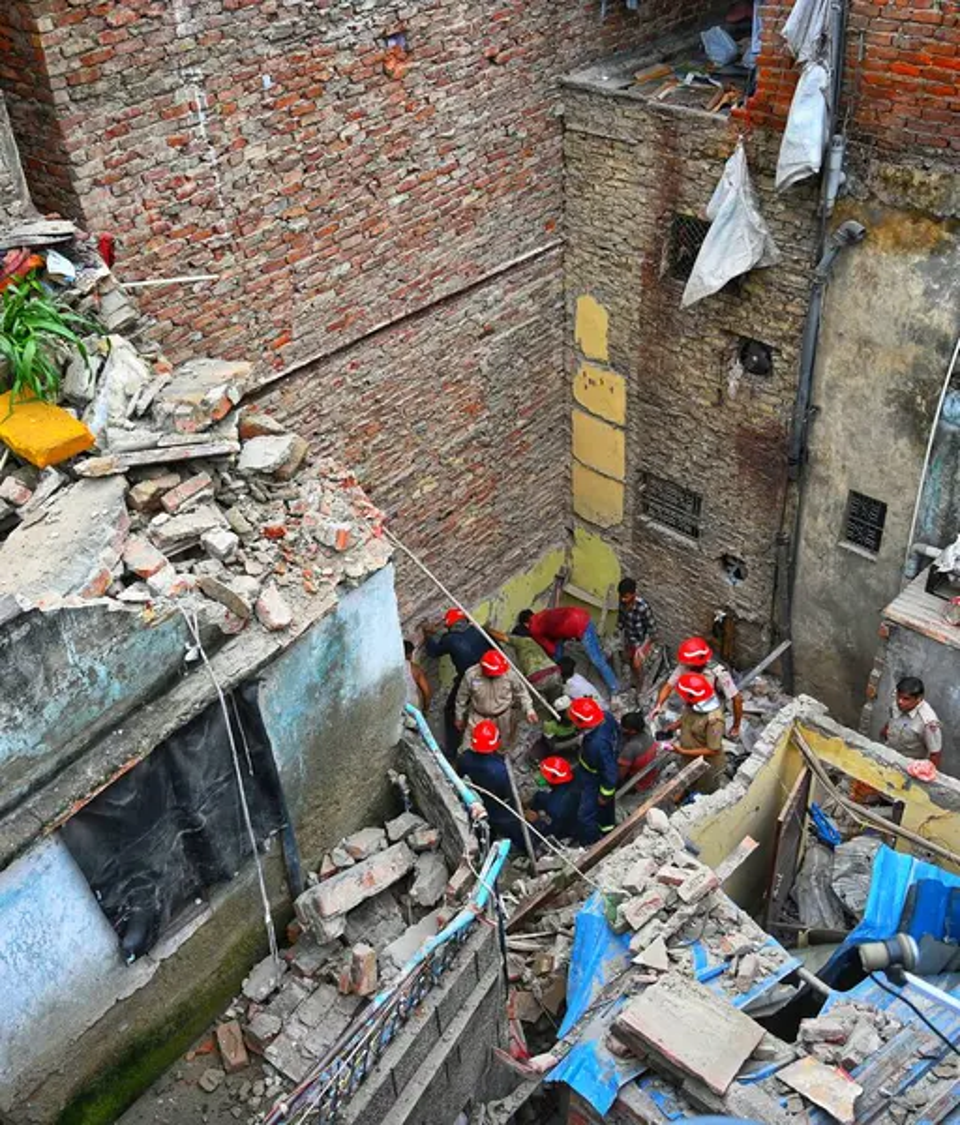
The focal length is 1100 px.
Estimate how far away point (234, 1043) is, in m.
6.19
